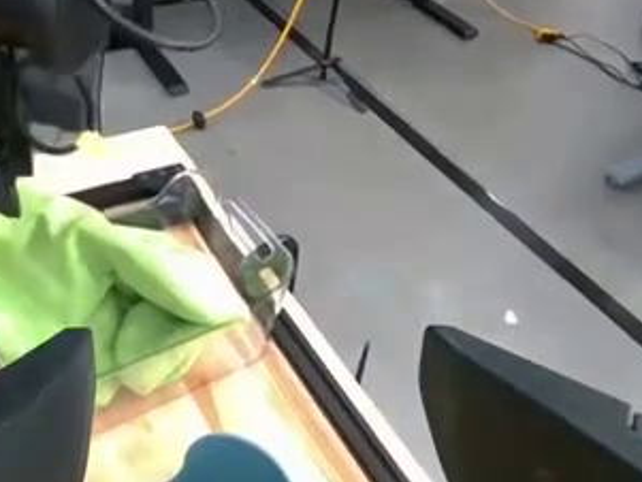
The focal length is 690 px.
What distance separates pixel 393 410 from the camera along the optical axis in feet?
5.617

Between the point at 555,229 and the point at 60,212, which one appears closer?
the point at 60,212

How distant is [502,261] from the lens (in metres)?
2.179

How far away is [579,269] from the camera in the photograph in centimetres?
220.6

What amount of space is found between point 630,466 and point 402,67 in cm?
305.1

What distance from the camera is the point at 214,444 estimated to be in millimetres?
438

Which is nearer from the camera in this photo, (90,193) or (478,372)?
(478,372)

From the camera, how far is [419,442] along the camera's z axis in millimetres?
1650

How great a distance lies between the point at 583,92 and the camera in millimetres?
3037

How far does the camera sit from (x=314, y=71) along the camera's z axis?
2886 millimetres

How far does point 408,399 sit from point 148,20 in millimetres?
1926

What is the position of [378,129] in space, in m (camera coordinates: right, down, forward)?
(0.200, -0.413, 2.632)

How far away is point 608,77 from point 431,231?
1.435 metres

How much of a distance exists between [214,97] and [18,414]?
8.734 feet

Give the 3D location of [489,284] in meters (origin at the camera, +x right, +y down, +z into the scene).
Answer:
(0.470, 0.126, 2.099)

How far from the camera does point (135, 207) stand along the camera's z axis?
2.504 ft

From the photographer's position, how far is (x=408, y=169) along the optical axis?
8.069 ft

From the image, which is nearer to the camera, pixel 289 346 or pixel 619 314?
pixel 289 346

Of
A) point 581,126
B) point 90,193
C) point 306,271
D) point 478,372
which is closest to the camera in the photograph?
point 478,372

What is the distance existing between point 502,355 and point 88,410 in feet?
0.189

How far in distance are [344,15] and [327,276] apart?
1.755 meters

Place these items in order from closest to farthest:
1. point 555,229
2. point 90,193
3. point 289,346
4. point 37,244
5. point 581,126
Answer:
point 37,244, point 289,346, point 90,193, point 555,229, point 581,126

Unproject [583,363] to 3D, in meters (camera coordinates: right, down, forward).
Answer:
(0.665, 0.318, 1.929)
